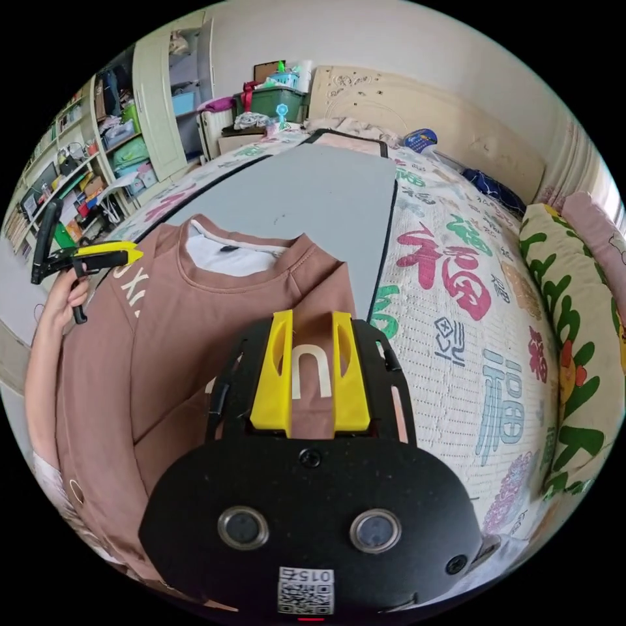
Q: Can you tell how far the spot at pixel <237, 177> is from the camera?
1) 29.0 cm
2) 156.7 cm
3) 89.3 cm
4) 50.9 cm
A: 4
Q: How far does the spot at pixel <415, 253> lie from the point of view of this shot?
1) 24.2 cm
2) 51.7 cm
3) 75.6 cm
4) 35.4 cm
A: 4
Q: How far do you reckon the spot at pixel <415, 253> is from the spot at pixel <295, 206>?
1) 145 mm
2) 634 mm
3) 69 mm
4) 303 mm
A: 4
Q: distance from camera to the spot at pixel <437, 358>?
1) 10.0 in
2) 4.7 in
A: 1
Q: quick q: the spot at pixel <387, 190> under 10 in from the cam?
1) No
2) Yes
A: 1
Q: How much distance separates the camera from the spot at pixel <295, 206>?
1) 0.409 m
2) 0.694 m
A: 1
